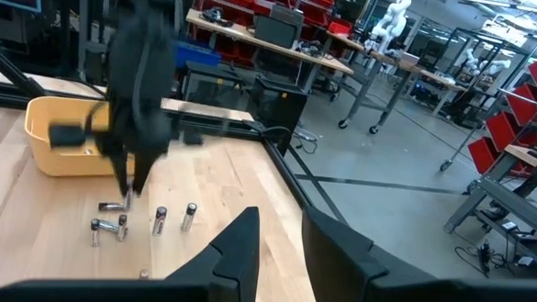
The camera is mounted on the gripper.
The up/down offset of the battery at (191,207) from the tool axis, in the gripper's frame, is 155 mm down.
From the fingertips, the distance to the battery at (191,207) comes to 348 mm.
